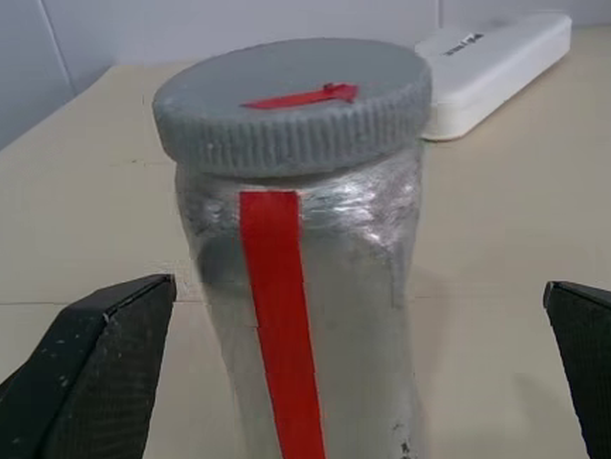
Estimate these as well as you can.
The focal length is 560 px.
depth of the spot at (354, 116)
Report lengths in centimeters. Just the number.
8.7

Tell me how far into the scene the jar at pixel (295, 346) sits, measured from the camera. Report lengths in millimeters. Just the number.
105

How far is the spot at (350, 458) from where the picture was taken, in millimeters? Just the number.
121

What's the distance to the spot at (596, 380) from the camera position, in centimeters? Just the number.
8.1

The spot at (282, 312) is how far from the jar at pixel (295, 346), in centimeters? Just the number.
0.9

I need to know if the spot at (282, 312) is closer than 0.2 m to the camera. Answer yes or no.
Yes.

